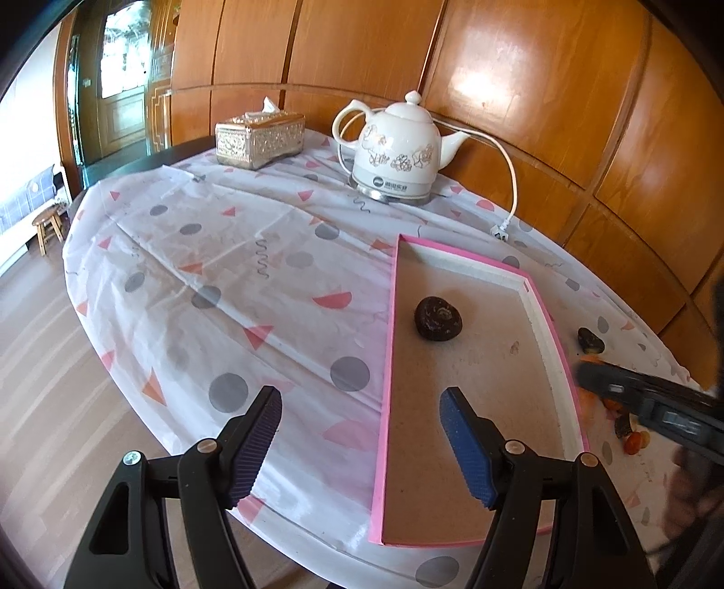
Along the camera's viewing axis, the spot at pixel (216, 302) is 23cm out.
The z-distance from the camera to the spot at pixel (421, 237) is 36cm.
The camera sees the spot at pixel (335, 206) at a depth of 39cm.
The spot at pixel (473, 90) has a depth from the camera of 37cm.
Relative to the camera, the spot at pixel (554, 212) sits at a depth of 43cm.
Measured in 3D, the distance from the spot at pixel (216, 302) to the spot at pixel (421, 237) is 27cm.
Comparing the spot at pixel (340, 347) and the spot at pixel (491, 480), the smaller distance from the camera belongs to the spot at pixel (491, 480).
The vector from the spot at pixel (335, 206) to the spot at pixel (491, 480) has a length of 39cm.
